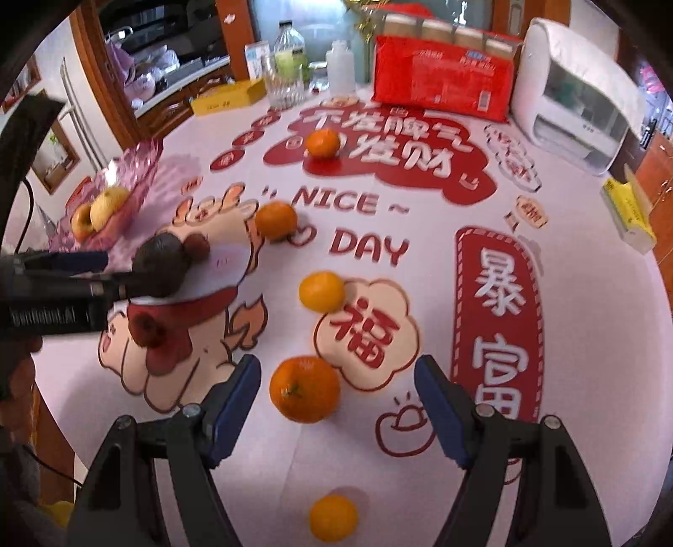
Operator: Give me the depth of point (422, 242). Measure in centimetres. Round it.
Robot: 23 cm
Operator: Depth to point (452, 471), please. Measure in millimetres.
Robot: 135 mm
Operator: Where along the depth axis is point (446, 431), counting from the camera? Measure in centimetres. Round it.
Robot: 7 cm
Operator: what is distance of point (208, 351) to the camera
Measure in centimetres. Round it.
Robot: 19 cm
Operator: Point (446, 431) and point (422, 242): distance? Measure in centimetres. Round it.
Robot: 18 cm
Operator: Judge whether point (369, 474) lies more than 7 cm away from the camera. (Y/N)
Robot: Y
